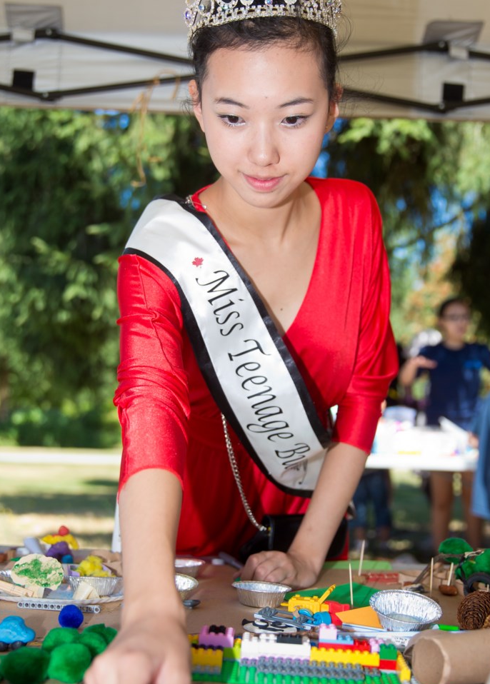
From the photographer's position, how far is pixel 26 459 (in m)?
13.7

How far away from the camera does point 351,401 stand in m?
1.67

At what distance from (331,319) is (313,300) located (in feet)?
0.16

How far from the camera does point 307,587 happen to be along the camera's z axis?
4.91ft

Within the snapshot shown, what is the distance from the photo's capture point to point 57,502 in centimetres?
898

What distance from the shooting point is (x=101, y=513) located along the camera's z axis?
27.3ft

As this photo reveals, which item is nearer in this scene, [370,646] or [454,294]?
[370,646]

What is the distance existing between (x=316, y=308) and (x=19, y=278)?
25.0 feet

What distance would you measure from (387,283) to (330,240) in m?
0.17

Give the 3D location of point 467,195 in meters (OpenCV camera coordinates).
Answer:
(1.87, -1.23, 7.15)

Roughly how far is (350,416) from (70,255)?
7.29 meters

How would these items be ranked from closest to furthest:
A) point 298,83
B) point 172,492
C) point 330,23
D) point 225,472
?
point 172,492 < point 298,83 < point 330,23 < point 225,472

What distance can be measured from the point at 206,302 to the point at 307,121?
0.38 metres

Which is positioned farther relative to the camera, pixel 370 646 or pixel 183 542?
pixel 183 542

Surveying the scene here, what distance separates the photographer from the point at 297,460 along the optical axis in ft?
5.68

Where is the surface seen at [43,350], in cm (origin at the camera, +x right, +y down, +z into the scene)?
(-223, 9, 933)

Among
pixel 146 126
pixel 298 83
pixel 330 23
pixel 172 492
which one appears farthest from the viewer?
pixel 146 126

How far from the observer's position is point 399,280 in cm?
1147

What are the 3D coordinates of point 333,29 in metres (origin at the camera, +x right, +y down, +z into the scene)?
(0.16, -0.55, 1.51)

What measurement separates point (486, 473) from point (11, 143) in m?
6.21

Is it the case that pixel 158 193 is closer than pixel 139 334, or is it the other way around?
pixel 139 334

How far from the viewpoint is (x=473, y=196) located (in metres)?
7.09

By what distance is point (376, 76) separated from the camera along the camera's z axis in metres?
3.12
